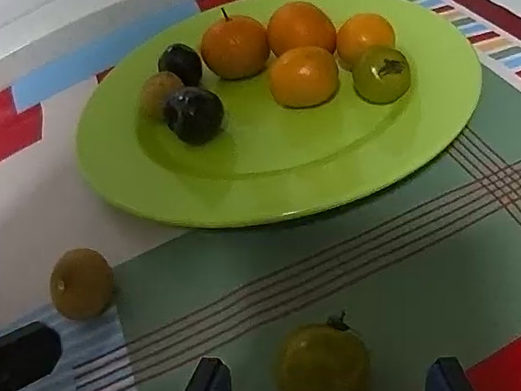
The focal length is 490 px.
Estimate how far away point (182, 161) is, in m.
0.23
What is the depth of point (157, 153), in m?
0.24
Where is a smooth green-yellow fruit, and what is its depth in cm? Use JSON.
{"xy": [324, 365], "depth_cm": 13.8}
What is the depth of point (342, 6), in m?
0.30
